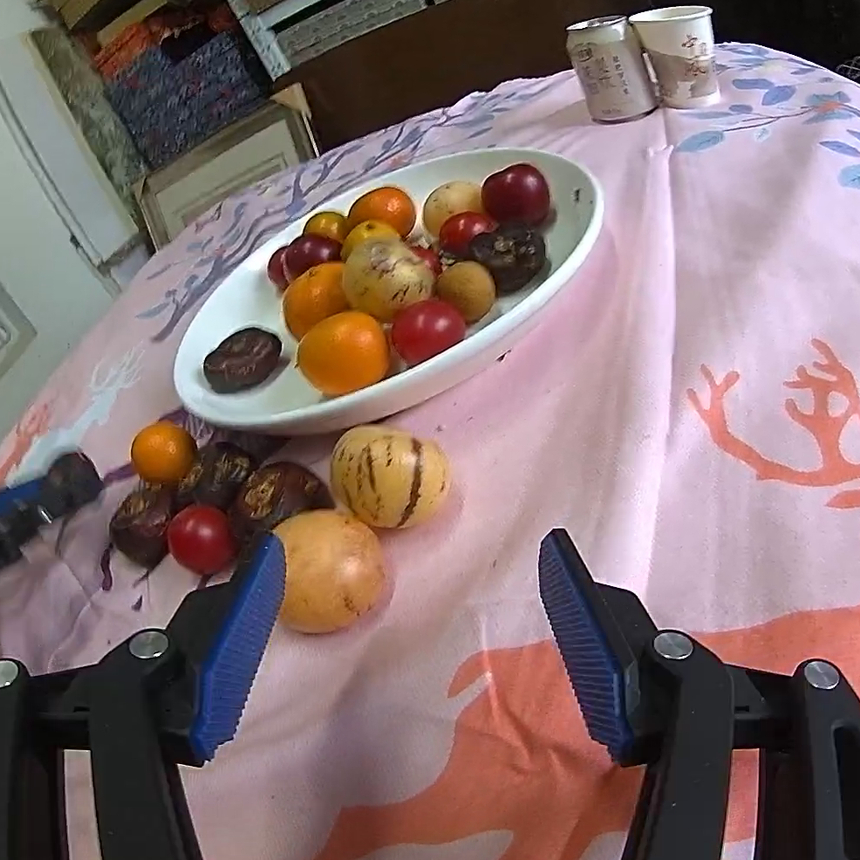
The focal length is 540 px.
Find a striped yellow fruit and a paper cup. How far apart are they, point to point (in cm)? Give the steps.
Striped yellow fruit: pixel (390, 478), depth ≈ 16.4 cm
Paper cup: pixel (682, 55), depth ≈ 32.5 cm
Gap in the image plane ≈ 37.6 cm
Depth gap = 32.5 - 16.4 = 16.1 cm
Total distance = √(gap in the image plane² + depth gap²) = √(37.6² + 16.1²) = 40.9 cm
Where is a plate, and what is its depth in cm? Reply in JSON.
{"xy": [551, 282], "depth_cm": 19.5}
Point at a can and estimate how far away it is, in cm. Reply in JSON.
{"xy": [608, 72], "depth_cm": 36.4}
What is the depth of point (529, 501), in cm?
17.1
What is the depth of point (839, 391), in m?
0.14
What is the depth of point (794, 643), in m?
0.10
